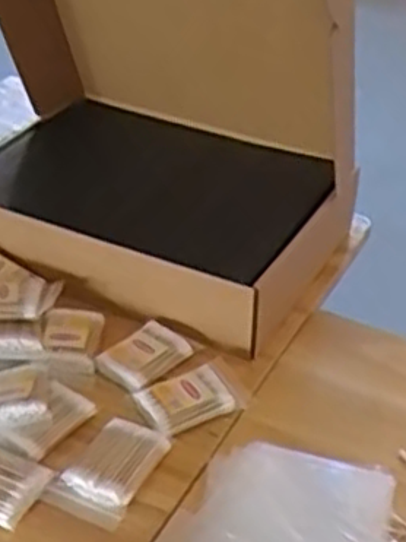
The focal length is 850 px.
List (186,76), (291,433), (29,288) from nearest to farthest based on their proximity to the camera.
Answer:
1. (291,433)
2. (29,288)
3. (186,76)

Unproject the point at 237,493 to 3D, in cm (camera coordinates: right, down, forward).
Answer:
(2.6, 16.9, 63.5)

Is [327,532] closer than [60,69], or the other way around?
[327,532]

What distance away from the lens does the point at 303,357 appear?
0.786 metres

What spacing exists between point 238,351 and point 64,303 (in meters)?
0.175

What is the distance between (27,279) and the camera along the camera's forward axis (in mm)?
828

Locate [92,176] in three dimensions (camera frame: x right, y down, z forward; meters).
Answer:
(-0.116, -0.099, 0.910)

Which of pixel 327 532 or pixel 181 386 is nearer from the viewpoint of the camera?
pixel 327 532

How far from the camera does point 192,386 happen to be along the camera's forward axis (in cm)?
72.0

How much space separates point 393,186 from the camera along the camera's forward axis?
190.7 centimetres

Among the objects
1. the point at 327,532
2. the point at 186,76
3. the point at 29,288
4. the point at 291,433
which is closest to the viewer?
the point at 327,532

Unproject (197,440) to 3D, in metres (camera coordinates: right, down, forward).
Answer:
(-0.004, 0.140, 0.695)

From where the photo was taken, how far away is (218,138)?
0.945 metres

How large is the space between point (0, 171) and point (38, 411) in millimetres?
306

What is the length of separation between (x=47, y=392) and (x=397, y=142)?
1.616m

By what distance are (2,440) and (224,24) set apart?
46.1cm

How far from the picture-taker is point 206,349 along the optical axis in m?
0.766

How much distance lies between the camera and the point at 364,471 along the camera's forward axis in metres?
0.644

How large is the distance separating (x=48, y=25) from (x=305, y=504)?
0.600 metres

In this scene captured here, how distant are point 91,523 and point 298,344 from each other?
0.273 meters

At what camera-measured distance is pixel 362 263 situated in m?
1.799

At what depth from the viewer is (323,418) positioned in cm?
73.6

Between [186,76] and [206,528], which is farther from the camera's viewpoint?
[186,76]
